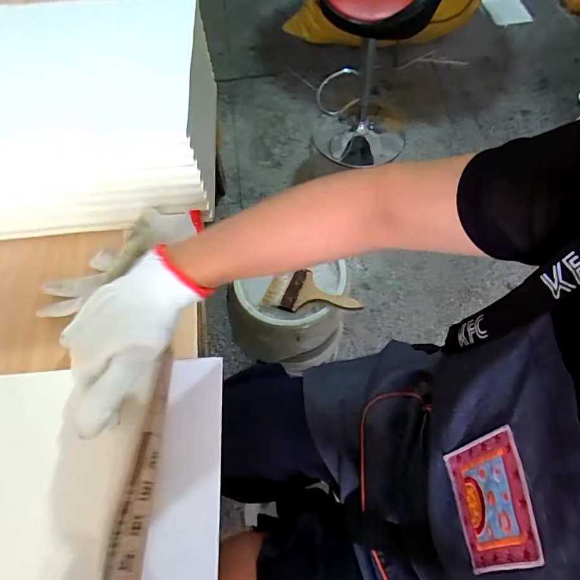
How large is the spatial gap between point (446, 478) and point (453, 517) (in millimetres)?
28

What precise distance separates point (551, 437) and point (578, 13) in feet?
8.740

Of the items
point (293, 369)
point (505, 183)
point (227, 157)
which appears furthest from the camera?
point (227, 157)

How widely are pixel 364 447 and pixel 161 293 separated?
1.019ft

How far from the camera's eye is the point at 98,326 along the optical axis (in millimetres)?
332

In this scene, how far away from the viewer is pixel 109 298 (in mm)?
337

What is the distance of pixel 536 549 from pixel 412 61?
2.294m

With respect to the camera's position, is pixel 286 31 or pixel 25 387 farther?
pixel 286 31

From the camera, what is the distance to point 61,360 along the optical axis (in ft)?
1.411

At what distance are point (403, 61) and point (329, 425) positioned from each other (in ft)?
6.864

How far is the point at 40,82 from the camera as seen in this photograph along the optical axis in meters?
0.600

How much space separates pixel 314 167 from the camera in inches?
64.83

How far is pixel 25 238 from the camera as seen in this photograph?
0.504 m

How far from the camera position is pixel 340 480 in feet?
1.565

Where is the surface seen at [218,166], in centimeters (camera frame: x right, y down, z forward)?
(-27.8, -48.9, 161.8)

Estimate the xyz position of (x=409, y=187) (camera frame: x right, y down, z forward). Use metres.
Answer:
(0.103, -0.088, 0.341)

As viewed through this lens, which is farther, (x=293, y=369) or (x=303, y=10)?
(x=303, y=10)

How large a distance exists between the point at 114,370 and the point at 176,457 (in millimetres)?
136

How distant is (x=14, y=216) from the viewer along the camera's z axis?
47.7cm

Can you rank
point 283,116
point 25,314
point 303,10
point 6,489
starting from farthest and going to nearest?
1. point 303,10
2. point 283,116
3. point 25,314
4. point 6,489

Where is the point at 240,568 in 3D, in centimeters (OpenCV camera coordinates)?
(-5.2, 30.1, 45.3)

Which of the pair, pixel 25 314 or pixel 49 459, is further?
pixel 25 314

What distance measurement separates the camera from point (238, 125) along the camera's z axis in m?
1.821
